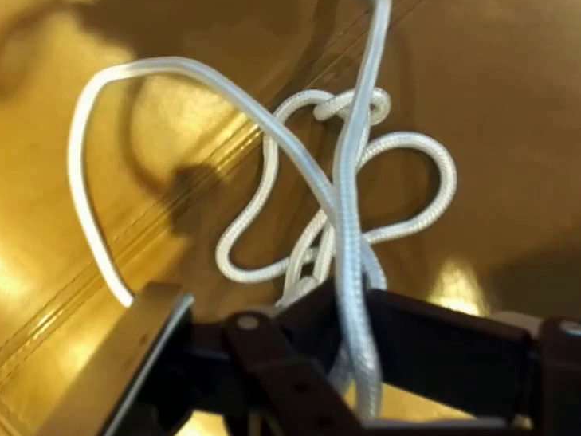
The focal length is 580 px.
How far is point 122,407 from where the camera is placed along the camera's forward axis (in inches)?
3.70

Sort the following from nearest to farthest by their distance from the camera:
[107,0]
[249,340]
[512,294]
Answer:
[249,340] < [107,0] < [512,294]

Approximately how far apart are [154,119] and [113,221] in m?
0.052

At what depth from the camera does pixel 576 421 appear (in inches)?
3.48

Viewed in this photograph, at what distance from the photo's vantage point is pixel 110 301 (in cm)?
28.0

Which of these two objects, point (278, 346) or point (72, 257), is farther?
point (72, 257)

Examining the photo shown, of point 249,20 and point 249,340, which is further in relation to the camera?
point 249,20

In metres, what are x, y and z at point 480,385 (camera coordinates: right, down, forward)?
(0.031, 0.028, 0.099)

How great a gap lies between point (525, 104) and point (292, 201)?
0.112 meters

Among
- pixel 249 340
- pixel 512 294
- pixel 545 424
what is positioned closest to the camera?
pixel 545 424

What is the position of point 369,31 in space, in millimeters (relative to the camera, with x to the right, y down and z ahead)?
(34, -81, 261)

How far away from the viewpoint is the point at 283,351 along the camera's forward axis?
115mm

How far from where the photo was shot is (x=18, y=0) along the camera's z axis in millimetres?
248

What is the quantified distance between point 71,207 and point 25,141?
3.6 centimetres

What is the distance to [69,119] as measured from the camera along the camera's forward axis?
261 mm

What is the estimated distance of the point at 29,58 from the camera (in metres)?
0.254

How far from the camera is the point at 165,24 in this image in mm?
255

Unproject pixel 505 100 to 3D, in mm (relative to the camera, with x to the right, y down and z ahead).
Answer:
(95, -53, 271)

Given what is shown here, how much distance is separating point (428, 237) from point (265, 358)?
18.5 cm

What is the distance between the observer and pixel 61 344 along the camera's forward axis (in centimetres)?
28.1

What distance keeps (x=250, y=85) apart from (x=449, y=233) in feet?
0.379

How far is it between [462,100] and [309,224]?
0.088 meters

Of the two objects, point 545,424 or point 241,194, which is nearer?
point 545,424
